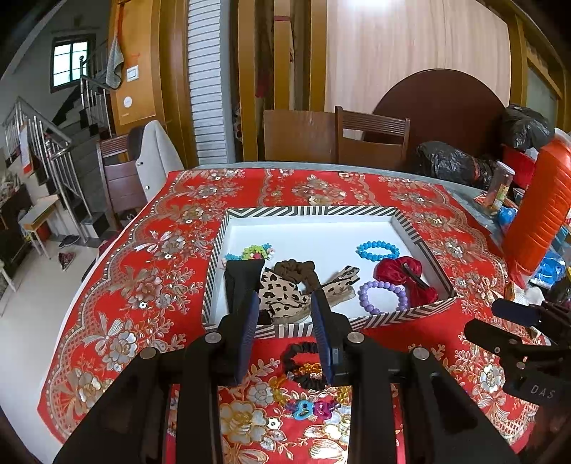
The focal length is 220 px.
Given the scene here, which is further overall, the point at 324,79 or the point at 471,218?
the point at 324,79

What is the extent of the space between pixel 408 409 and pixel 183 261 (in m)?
0.352

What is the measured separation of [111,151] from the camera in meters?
0.761

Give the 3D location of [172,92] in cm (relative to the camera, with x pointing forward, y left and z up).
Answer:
(84.9, 59.7, 77.2)

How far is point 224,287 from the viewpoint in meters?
0.291

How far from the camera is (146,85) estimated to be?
2.463 ft

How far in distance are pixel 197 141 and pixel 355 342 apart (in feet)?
4.178

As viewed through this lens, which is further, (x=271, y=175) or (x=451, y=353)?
(x=271, y=175)

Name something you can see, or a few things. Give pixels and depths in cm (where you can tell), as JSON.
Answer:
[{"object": "round brown tabletop", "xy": [443, 107], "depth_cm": 83.8}, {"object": "pale panelled wall", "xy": [410, 50]}, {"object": "steel railing", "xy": [46, 139]}, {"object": "small daylit window", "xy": [70, 61]}]

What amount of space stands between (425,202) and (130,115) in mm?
1424

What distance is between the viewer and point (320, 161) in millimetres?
1027

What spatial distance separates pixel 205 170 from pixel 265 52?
0.813 meters

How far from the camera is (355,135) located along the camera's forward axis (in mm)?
1111

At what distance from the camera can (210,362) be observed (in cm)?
6.4

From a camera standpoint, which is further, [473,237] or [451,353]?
[473,237]

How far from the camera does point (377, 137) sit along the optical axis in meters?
1.026

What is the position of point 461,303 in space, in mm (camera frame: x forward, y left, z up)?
(255, -278, -101)

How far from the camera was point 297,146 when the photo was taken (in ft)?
3.317
